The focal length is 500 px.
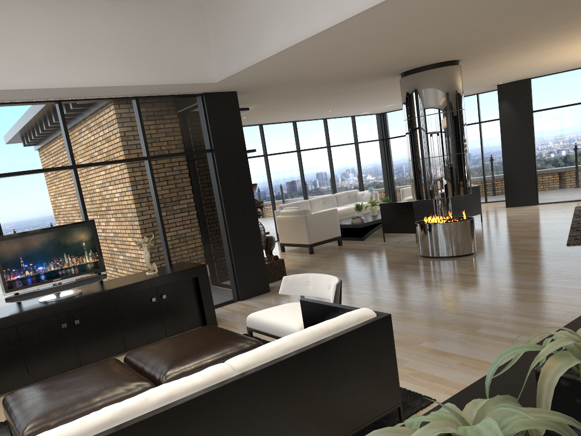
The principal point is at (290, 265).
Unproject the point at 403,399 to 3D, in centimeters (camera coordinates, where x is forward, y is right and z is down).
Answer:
(338, 76, 90)

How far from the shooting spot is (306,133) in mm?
12363

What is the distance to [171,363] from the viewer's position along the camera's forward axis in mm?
3460

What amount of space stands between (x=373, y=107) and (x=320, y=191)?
2407mm

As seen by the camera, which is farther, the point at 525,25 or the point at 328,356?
the point at 525,25

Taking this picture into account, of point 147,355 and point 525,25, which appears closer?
point 147,355

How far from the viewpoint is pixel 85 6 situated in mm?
4898

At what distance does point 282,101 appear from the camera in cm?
831

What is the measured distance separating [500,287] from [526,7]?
9.17 ft

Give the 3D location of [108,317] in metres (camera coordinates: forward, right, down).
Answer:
(5.16, -1.88, 0.53)

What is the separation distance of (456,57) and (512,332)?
4.07 metres

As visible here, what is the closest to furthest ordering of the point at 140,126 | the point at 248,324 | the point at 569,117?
1. the point at 248,324
2. the point at 140,126
3. the point at 569,117

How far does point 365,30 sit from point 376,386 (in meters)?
3.23

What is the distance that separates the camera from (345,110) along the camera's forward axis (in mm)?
11572

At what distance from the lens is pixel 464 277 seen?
6210mm

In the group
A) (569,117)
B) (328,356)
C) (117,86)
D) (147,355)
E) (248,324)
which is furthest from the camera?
(569,117)

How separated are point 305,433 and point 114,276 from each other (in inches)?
158

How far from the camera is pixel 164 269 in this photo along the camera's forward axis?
5.79 m

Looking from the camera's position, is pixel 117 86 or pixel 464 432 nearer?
pixel 464 432

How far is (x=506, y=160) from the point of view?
11.3 metres

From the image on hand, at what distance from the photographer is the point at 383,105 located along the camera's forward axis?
38.7 feet

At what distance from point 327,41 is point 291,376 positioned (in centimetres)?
341

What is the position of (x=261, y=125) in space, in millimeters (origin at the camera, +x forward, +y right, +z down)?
(11519, -672, -3237)
